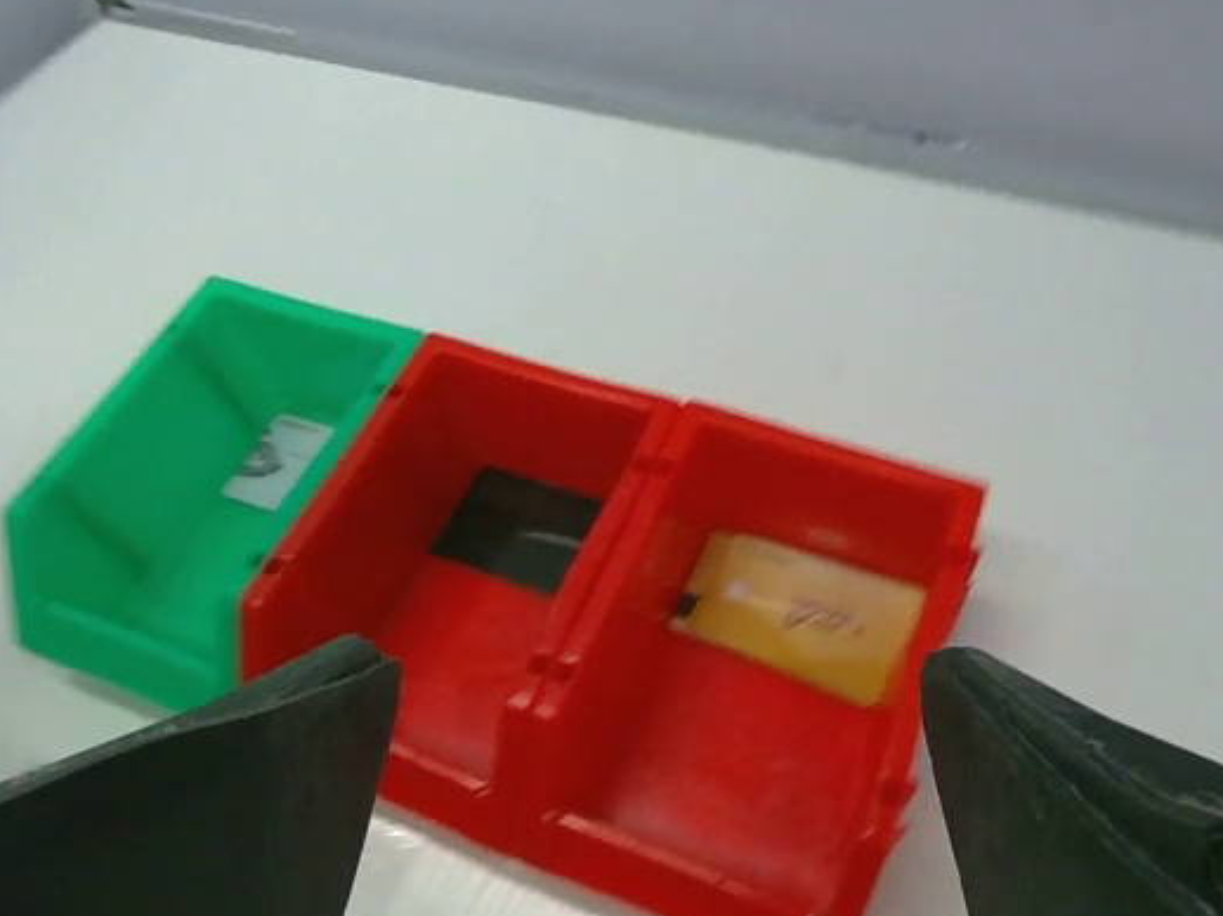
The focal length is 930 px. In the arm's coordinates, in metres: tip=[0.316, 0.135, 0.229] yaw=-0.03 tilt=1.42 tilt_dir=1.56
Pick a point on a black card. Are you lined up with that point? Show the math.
Black card: at (513, 525)
Going straight down, the gripper lands at: (724, 901)
Error right in the picture ≈ -0.094 m
Error up in the picture ≈ 0.169 m
Picture right, in the arm's axes = (cos(yaw), sin(yaw)) = (cos(-0.03), sin(-0.03)) = (1.000, -0.030)
Picture up, in the arm's axes = (-sin(yaw), cos(yaw)) = (0.030, 1.000)
Move = error right × picture right + error up × picture up = -0.094 × (1.000, -0.030) + 0.169 × (0.030, 1.000) = (-0.089, 0.172) m
Goal = tip + move = (0.316, 0.135) + (-0.089, 0.172) = (0.227, 0.307) m
Distance to move = √((-0.089)² + 0.172²) = 0.194 m
Lined up (within 0.02 m)? 0.194 ≥ 0.02, so no
